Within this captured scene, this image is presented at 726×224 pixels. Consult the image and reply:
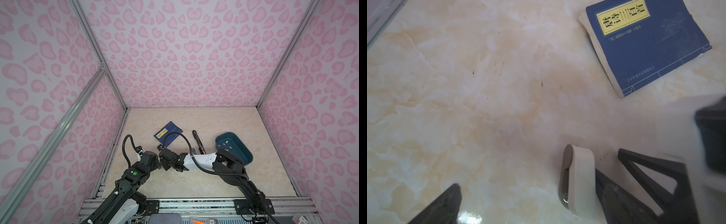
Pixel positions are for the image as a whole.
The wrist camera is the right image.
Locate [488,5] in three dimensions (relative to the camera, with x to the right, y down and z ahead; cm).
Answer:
(-9.2, -15.6, 21.8)

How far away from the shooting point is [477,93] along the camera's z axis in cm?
18.5

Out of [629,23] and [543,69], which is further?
[629,23]

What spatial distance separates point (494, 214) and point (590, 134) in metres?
0.147

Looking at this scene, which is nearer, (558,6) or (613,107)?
(613,107)

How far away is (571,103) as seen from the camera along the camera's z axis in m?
0.207

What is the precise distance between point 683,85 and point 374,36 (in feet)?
1.504

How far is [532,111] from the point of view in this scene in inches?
7.66

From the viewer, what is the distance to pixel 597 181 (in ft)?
0.523

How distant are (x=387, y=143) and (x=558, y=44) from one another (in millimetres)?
252

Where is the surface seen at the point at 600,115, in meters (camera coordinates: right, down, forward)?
(0.073, 0.004, 0.212)

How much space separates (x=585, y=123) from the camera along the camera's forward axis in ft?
0.673

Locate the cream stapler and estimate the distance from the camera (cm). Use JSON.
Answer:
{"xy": [576, 177], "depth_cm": 14.8}

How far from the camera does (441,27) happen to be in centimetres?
19.6

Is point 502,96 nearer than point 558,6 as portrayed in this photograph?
Yes

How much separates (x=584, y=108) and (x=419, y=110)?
213 mm

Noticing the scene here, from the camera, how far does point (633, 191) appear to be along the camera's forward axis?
0.197m

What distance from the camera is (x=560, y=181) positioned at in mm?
179
